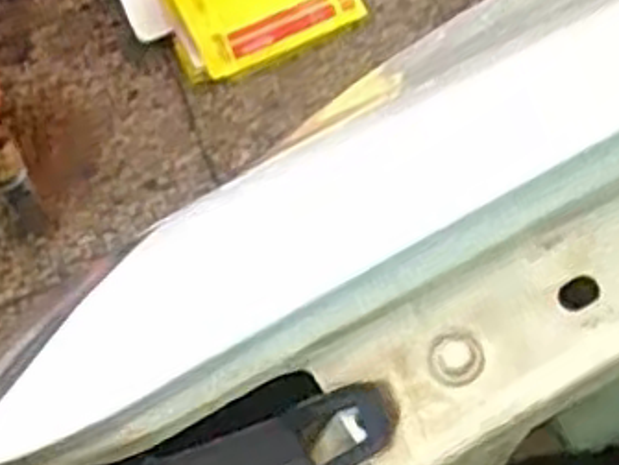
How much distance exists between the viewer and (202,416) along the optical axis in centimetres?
35.2

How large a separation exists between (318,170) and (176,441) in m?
0.117

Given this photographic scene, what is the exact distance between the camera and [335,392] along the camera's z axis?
35.1cm

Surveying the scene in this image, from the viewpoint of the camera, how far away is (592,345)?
1.142ft

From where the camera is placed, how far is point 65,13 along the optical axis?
61.39 inches

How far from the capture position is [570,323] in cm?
35.3

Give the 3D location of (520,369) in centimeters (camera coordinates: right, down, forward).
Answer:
(6.9, 4.5, 35.0)

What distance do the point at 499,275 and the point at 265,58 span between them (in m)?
1.195

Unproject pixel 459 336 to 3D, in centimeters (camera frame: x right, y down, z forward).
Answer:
(4.9, 3.4, 35.1)

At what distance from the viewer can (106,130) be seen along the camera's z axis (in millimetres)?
1507

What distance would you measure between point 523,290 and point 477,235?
0.082ft

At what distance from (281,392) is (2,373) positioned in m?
0.095

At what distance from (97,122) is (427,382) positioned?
1220mm

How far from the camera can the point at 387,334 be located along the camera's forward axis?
0.356 m

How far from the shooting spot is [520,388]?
0.345m

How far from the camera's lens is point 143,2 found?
152.2 centimetres

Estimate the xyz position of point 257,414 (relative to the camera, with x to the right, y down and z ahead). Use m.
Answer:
(-0.017, 0.060, 0.354)
